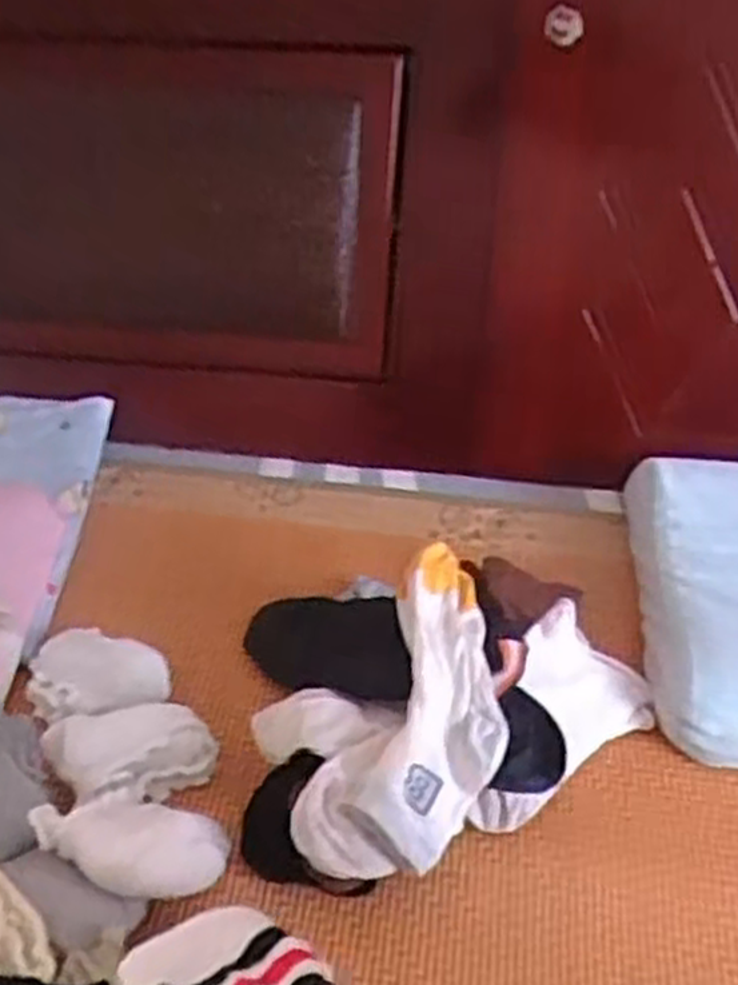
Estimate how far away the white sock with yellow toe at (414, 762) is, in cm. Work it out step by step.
Endpoints: (468, 573), (323, 871)
True span ≈ 19.0 cm
Apparent span = sqrt((468 - 323)^2 + (871 - 573)^2) = 331 px
Focal length ≈ 1030 px
Distance = focal length * true span / apparent span = 1030 * 19.0 / 331 = 59.1 cm
